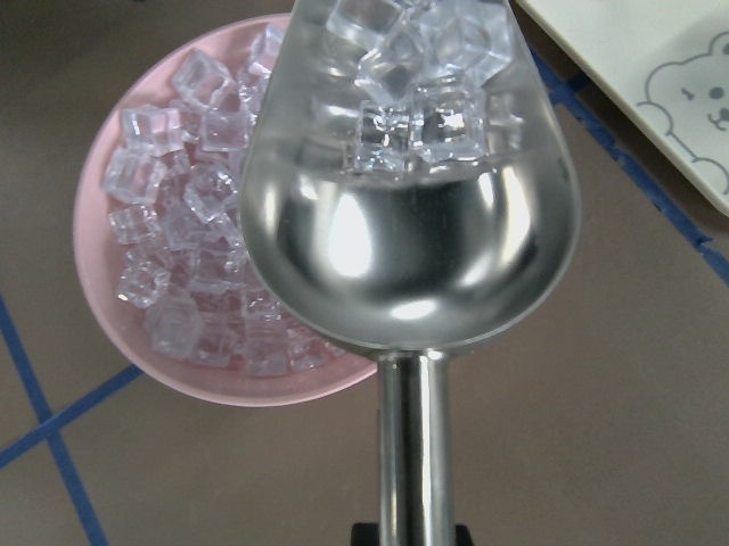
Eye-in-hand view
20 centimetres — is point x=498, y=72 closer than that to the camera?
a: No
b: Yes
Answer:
b
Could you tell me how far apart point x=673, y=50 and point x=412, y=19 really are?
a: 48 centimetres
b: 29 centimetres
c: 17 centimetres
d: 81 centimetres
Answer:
b
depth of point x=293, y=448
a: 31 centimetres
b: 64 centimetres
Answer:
a
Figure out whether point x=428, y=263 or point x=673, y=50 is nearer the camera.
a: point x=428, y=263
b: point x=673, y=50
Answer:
a
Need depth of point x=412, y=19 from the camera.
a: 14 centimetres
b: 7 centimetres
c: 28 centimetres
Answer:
a
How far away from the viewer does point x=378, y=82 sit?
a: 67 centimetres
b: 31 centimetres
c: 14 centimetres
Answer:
c
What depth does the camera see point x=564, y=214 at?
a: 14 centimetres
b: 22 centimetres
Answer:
a
